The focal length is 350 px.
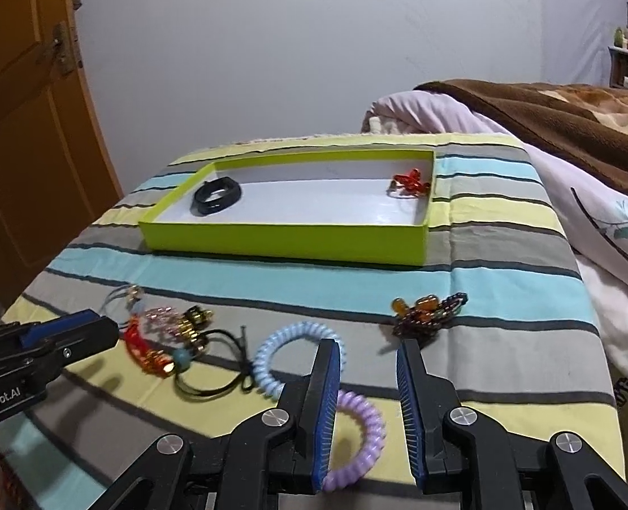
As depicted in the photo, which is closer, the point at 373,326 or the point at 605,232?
the point at 373,326

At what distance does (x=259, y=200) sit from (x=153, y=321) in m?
0.180

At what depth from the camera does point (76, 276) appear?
33.4 cm

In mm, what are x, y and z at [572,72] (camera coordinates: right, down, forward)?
(1409, -1070, 1364)

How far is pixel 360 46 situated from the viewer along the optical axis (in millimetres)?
1219

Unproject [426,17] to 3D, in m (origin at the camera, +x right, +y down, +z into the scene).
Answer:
(0.433, -1.017, 1.167)

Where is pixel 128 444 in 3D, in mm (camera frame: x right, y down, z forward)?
(-114, 107, 161)

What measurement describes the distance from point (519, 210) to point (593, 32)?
213.2 cm

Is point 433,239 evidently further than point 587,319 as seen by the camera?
Yes

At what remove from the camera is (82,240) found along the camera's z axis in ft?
1.324

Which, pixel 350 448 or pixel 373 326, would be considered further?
pixel 373 326

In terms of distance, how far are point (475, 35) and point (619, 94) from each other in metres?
0.772

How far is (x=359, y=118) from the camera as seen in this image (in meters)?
1.394

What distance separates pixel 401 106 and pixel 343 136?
0.901ft

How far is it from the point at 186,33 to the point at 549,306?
1.410 metres

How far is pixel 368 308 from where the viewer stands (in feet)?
0.716

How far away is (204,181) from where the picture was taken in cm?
40.7

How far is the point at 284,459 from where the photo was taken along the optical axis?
6.8cm

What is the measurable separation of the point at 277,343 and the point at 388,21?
142.9 centimetres

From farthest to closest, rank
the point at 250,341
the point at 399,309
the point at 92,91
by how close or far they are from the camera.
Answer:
the point at 92,91 → the point at 250,341 → the point at 399,309

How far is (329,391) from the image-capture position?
94 mm

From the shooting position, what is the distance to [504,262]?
218mm

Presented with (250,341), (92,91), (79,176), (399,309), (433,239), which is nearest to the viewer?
(399,309)
